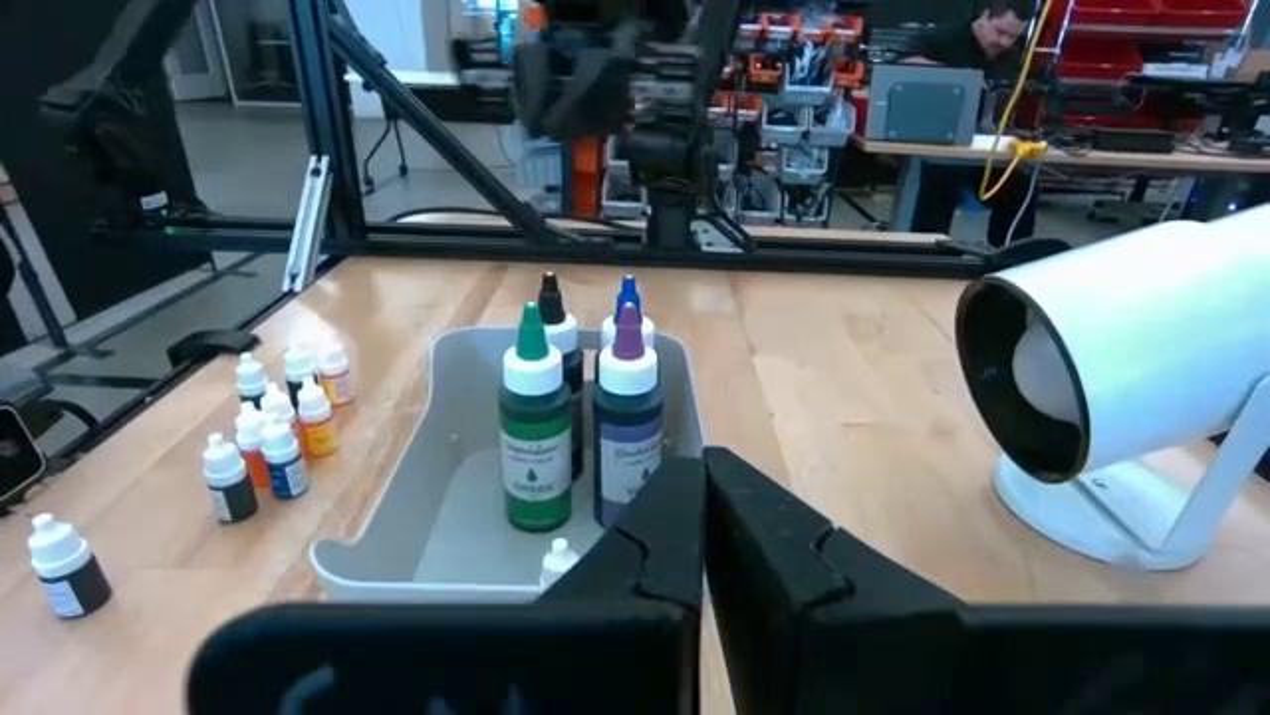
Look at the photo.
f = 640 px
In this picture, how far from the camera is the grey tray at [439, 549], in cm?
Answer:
About 31.9 cm
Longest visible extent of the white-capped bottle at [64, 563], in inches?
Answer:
About 1.9 in
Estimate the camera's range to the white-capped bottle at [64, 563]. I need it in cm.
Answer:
About 26.6 cm
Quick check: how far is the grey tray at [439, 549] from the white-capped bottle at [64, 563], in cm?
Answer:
About 15.1 cm
